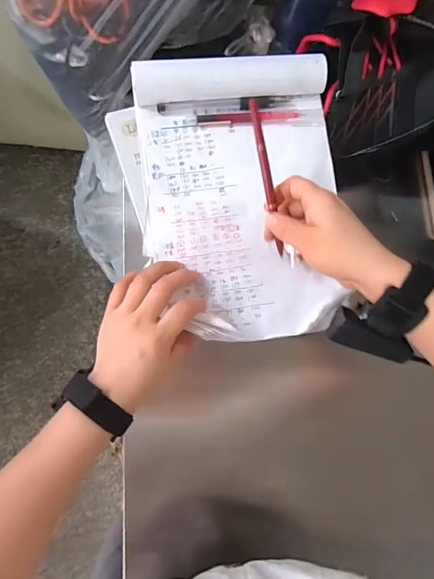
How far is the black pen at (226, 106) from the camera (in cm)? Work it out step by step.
Edges: (157, 108), (291, 103)
Physical size parallel to the image plane ≈ 13.6 cm
Size in the image = √((291 - 157)² + (108 - 103)²) = 134 px
Focal length ≈ 390 px
Depth = focal length · physical size / size in the image = 390 · 13.6 / 134 = 39.6 cm
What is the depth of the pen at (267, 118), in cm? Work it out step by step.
Edges: (197, 120), (322, 115)
Physical size parallel to the image plane ≈ 12.8 cm
Size in the image = √((322 - 197)² + (120 - 115)²) = 125 px
Depth = focal length · physical size / size in the image = 390 · 12.8 / 125 = 39.9 cm
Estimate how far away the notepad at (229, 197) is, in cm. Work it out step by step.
Edges: (240, 58), (240, 341)
Physical size parallel to the image plane ≈ 27.7 cm
Size in the image = 341 - 58 = 283 px
Depth = focal length · physical size / size in the image = 390 · 27.7 / 283 = 38.2 cm
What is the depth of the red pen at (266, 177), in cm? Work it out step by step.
Edges: (252, 98), (281, 255)
Physical size parallel to the image plane ≈ 14.5 cm
Size in the image = √((281 - 252)² + (255 - 98)²) = 160 px
Depth = focal length · physical size / size in the image = 390 · 14.5 / 160 = 35.3 cm
